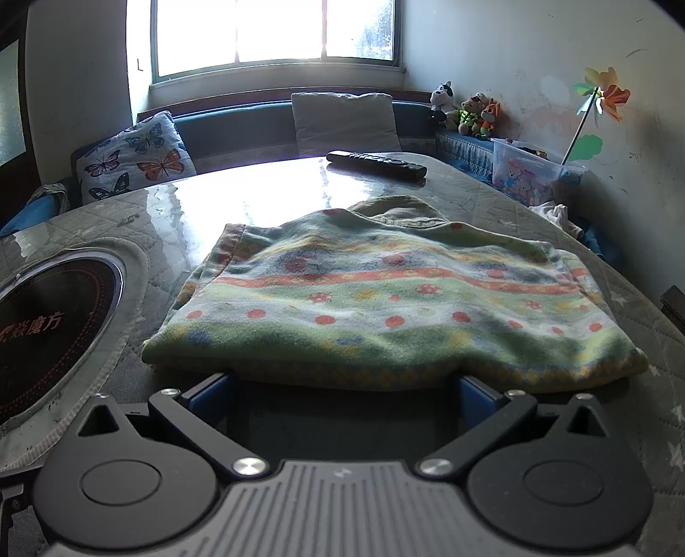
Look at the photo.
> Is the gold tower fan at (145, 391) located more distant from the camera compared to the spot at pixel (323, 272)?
I don't see the gold tower fan anywhere in the frame.
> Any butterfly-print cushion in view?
Yes.
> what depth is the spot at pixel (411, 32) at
189.7 cm or so.
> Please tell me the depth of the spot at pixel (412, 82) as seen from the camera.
215.4 cm.
